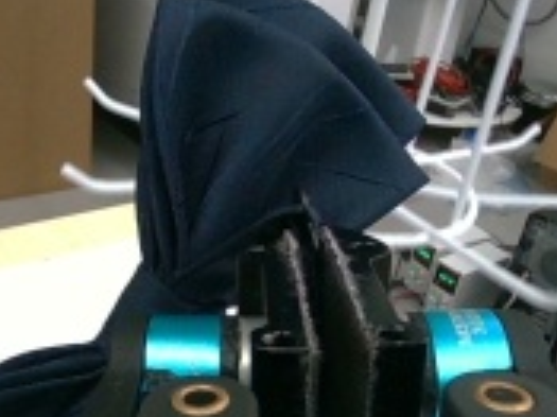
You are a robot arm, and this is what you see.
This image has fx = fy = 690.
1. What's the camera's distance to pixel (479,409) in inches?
2.7
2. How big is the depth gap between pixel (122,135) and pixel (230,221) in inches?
95.9
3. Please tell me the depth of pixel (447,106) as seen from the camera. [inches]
118.0
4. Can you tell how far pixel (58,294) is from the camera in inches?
20.4
